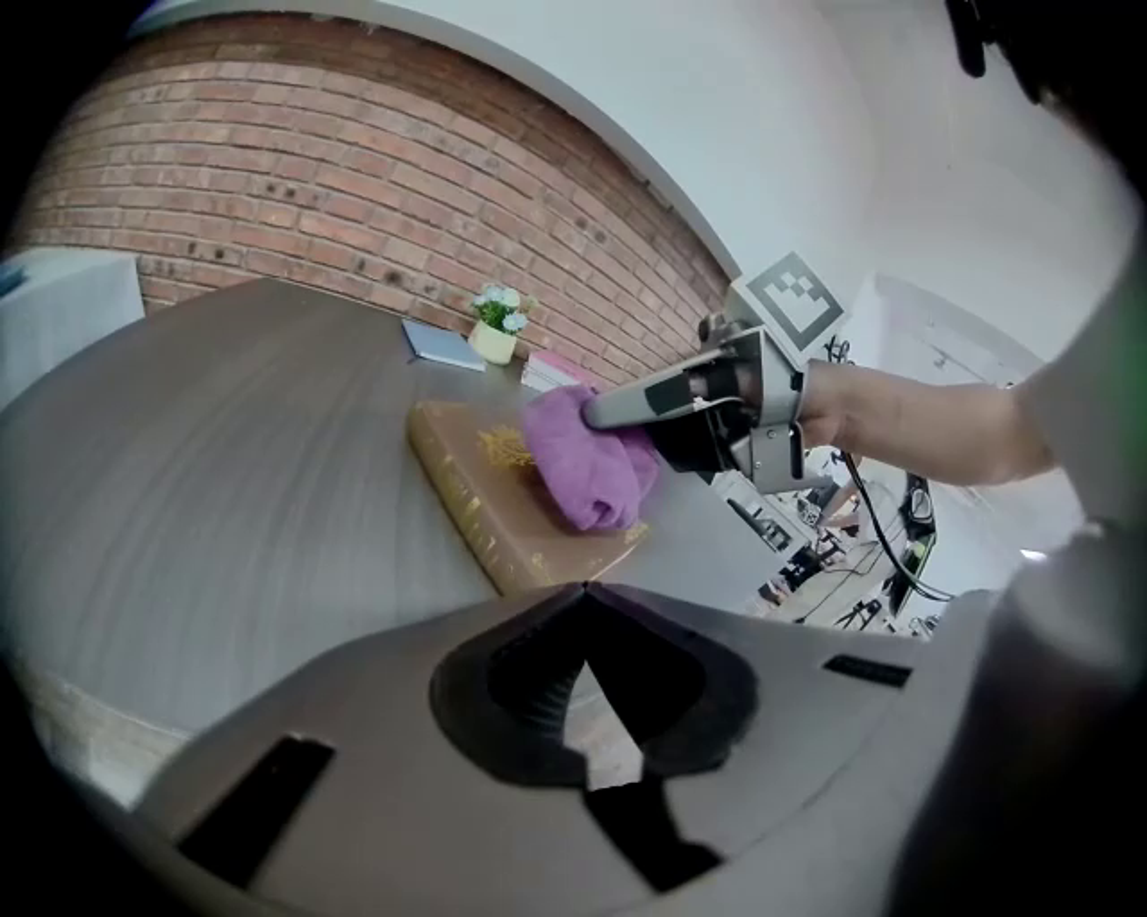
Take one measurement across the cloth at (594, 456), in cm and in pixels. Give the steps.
Real span ≈ 11.1 cm
Edge pixels: (560, 387), (629, 525)
Span in the image = √((629 − 560)² + (525 − 387)²) = 154 px
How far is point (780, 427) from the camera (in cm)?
15.5
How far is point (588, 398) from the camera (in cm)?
19.5
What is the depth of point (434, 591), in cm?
14.9
